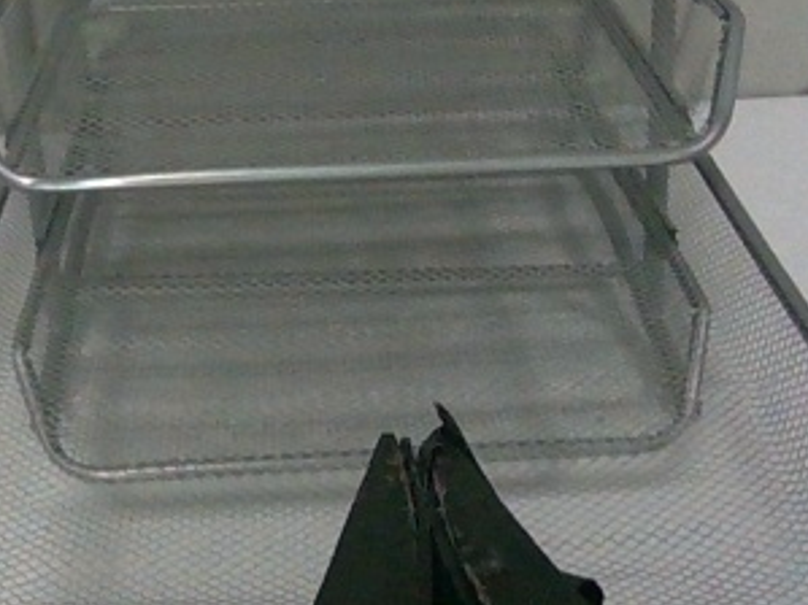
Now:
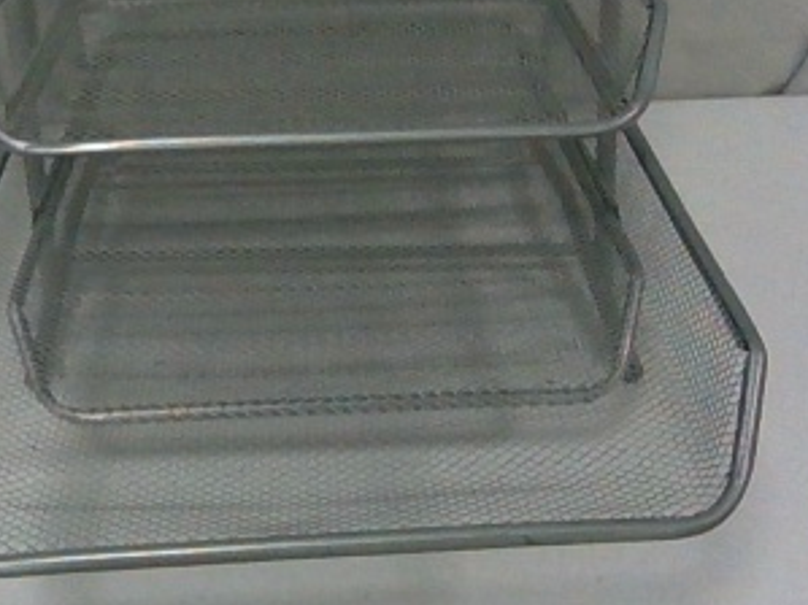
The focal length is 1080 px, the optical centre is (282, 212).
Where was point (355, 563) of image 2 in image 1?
out of view
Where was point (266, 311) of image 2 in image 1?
[289, 343]
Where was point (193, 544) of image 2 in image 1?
out of view
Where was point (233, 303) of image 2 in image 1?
[254, 334]
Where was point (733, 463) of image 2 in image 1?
out of view
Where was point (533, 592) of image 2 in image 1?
out of view
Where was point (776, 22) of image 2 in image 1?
out of view
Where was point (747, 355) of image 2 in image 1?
out of view
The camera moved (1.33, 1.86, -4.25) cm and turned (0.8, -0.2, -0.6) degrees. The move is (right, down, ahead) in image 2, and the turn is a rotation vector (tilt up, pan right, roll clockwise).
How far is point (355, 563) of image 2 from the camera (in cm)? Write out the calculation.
Match in image 1: out of view, so can't triangulate
Depth by eye ≈ 42.3 cm
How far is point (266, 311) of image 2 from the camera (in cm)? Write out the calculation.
Match in image 1: (289, 343)
Lens distortion: small
Corrected for the turn = (289, 343) rotated by (-0.8, 0.2, 0.6) degrees = (291, 358)
Parallax in y = 358 - 311 = 47 px
Pixels from centre = 358 - 212 = 146 px
Depth = (focal length × move down - pixels from centre × move ahead) / parallax = (1080 × 1.86 - 146 × (-4.25)) / 47 = (2008.8 - (-620.5)) / 47 = 2629.3 / 47 = 55.9 cm
